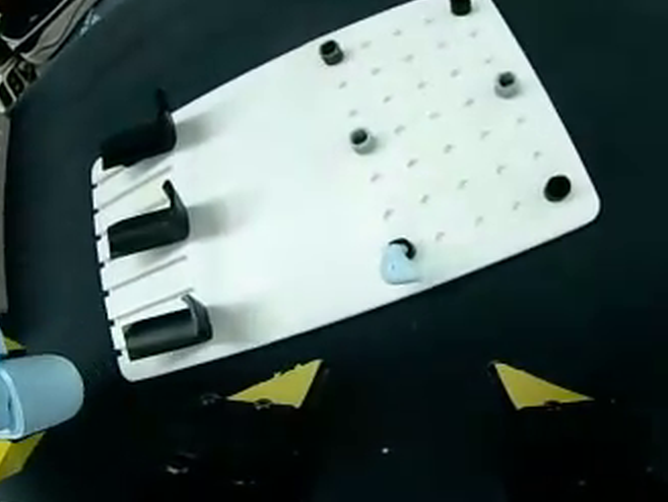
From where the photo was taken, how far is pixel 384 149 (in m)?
0.214

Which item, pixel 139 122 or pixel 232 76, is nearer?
pixel 232 76

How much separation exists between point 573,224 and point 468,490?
0.477ft

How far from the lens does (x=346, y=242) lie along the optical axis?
214 millimetres

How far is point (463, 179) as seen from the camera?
0.653 ft

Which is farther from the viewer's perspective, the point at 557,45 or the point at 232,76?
the point at 232,76

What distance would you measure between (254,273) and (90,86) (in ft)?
0.825

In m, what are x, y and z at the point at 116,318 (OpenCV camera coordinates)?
(-0.146, 0.047, 0.259)

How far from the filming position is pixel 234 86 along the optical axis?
25.1 cm

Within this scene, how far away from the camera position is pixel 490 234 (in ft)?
0.631

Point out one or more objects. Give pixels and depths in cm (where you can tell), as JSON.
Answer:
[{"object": "board", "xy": [258, 204], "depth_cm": 23.3}, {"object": "held case", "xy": [23, 393]}, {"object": "light blue earbud", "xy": [401, 261], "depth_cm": 19.2}]

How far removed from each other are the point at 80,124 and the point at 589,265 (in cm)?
38.8

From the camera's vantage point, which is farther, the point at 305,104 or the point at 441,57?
the point at 305,104

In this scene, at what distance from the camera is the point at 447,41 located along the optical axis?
210 mm

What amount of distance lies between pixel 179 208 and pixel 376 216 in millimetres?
108

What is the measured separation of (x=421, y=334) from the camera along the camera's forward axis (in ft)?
0.670

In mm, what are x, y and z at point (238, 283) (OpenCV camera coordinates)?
(-53, 18, 231)

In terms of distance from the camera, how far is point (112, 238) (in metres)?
0.233
